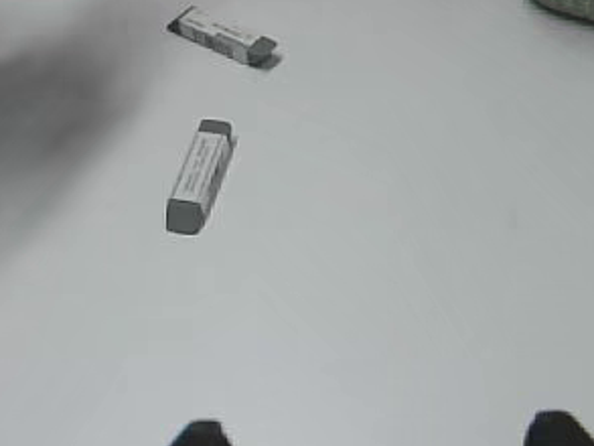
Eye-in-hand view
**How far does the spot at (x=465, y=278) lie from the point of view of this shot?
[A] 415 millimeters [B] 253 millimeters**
[A] 415 millimeters

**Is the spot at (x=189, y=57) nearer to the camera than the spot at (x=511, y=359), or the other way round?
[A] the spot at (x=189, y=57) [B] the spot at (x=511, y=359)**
[B] the spot at (x=511, y=359)

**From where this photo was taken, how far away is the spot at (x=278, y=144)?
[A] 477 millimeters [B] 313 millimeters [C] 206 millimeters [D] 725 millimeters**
[A] 477 millimeters

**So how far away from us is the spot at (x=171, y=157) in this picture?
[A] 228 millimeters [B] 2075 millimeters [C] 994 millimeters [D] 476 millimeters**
[D] 476 millimeters

